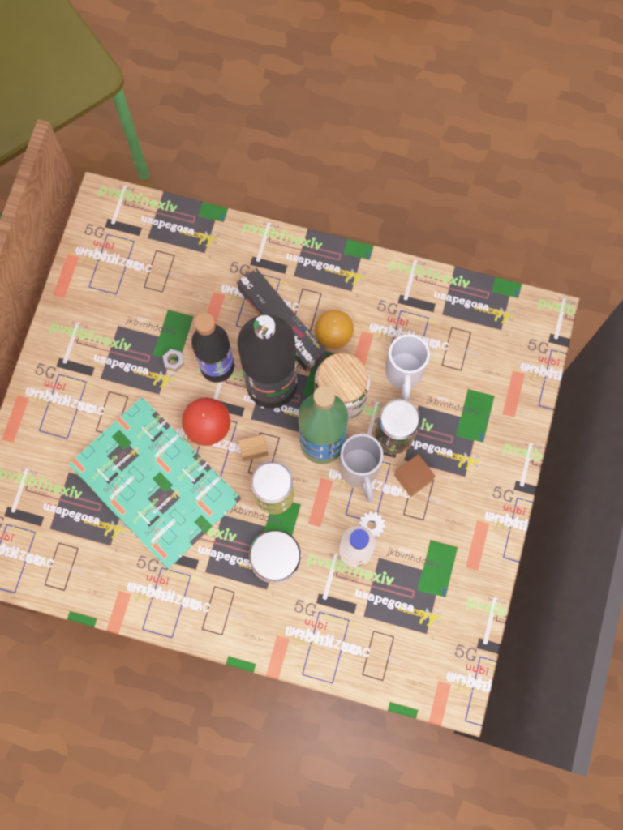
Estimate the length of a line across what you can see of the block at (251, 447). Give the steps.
Real size: about 4.3 cm
Endpoints: (240, 450), (265, 445)
Size in pixels = sqrt((265 - 240)^2 + (450 - 445)^2) = 25 px
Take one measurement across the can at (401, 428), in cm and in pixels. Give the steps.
Real size: about 6.3 cm
Endpoints: (378, 420), (416, 433)
Size in pixels = sqrt((416 - 378)^2 + (433 - 420)^2) = 40 px
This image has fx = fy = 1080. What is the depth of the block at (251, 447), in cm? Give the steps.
Distance = focal length * real size / size in pixels = 1080 * 4.3 / 25 = 185.8 cm
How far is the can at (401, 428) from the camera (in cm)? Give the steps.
Distance = focal length * real size / size in pixels = 1080 * 6.3 / 40 = 170.1 cm
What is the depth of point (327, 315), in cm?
182.4
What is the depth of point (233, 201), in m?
2.830
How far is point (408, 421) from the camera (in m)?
1.713
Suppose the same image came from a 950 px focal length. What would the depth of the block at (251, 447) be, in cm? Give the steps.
Distance = focal length * real size / size in pixels = 950 * 4.3 / 25 = 163.4 cm
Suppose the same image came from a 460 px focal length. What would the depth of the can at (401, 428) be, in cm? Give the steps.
Distance = focal length * real size / size in pixels = 460 * 6.3 / 40 = 72.5 cm
